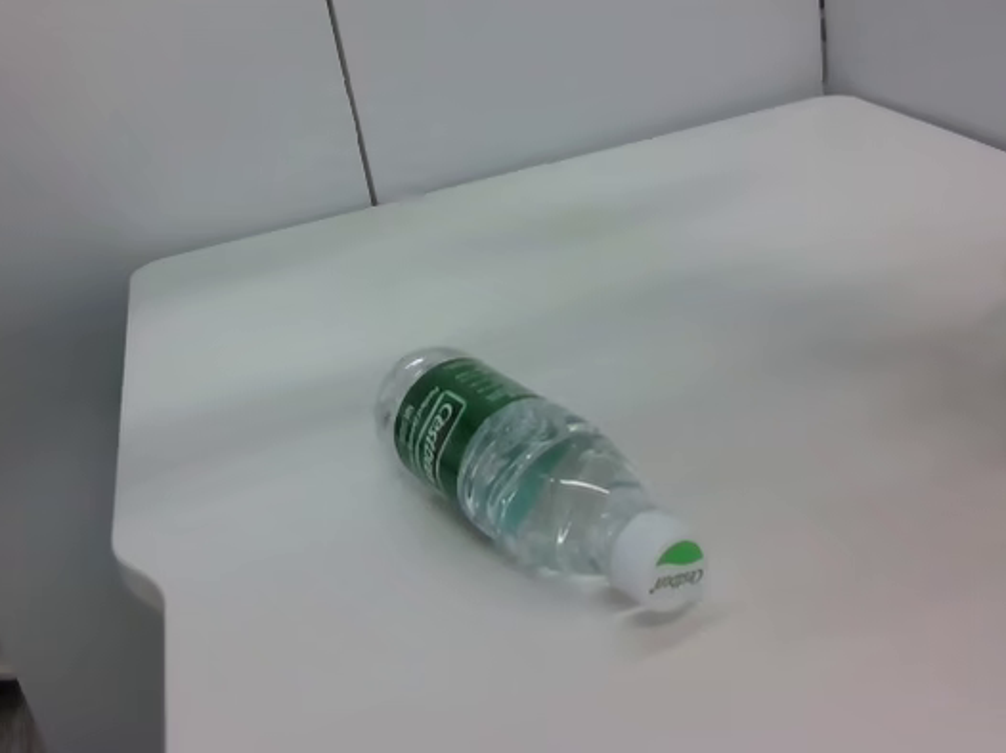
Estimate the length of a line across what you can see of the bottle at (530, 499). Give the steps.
Physical span: about 6.1 cm
Opposite edges: (494, 543), (592, 426)
Span in pixels = sqrt((592 - 494)^2 + (543 - 426)^2) = 153 px
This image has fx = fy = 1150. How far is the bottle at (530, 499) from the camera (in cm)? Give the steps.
Depth = focal length * physical span / span in pixels = 1150 * 6.1 / 153 = 45.8 cm
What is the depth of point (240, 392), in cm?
66.5
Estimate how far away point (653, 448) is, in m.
0.537
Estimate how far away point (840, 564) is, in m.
0.440
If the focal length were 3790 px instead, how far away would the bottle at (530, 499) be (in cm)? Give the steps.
Depth = focal length * physical span / span in pixels = 3790 * 6.1 / 153 = 151.1 cm
